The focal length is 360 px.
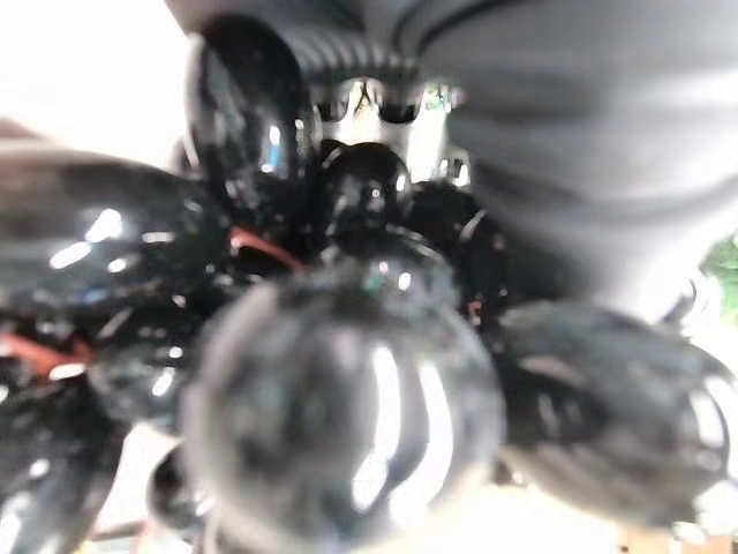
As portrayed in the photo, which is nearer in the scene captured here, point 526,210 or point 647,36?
point 647,36

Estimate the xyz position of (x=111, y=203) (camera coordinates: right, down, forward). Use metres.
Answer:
(-0.037, -0.013, 0.050)

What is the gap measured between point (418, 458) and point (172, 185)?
54mm

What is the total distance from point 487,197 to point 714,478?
53mm

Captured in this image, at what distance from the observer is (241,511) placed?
43 mm

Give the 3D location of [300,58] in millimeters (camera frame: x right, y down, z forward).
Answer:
(-16, -49, 74)

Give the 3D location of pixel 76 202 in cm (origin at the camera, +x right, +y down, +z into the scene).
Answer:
(-4.0, -1.3, 4.8)

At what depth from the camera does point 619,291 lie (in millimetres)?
70

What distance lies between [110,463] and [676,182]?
0.332 ft

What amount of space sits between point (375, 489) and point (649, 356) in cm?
4.2

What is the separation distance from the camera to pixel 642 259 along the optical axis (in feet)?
0.211

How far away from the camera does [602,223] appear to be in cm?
6.2

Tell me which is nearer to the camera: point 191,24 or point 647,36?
point 647,36

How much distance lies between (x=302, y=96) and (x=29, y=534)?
7.9 centimetres

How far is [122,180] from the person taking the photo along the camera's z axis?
52 mm

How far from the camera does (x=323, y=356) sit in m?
0.043

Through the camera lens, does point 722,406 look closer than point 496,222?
Yes

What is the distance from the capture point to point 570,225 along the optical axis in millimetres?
63

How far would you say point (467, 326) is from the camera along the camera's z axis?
0.170 ft

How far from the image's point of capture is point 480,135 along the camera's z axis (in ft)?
0.204
